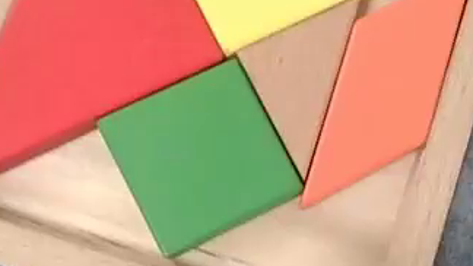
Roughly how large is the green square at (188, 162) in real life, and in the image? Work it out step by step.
Real size ≈ 3.7 cm
Edges: (131, 191), (271, 121)
Size in pixels = √((271 - 131)² + (191 - 121)²) = 157 px
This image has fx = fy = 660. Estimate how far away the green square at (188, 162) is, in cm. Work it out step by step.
Depth = focal length × real size / size in pixels = 660 × 3.7 / 157 = 15.6 cm
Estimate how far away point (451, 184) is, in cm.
16.6
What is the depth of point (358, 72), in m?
0.167
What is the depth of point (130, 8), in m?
0.162
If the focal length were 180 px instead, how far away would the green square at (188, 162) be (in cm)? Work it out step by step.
Depth = focal length × real size / size in pixels = 180 × 3.7 / 157 = 4.2 cm
